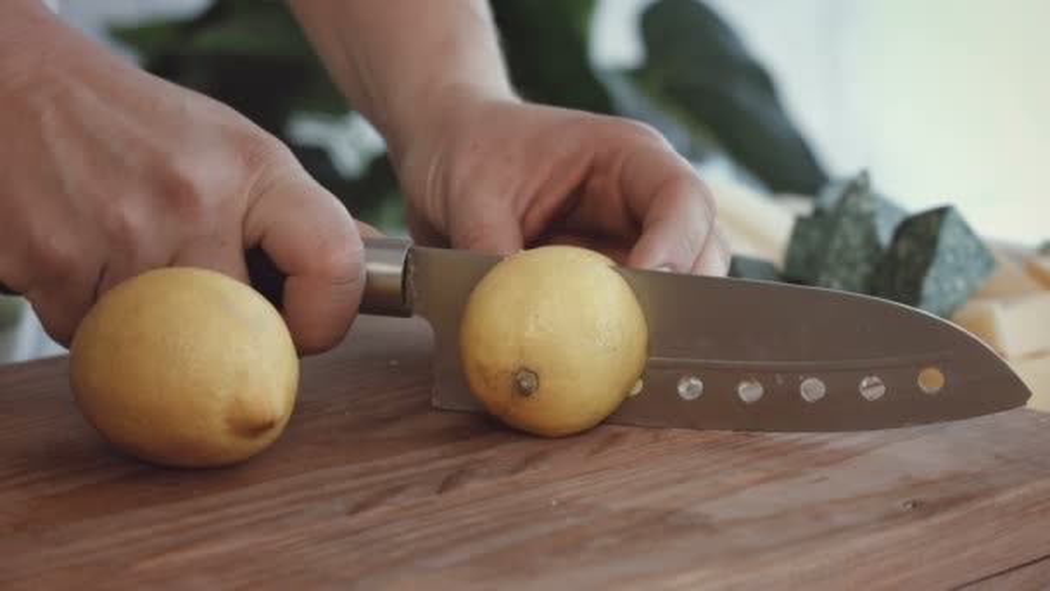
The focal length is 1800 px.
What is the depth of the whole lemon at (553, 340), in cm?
51.7
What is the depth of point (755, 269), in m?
0.739
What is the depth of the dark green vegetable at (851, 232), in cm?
76.5
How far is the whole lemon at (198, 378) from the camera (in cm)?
48.7
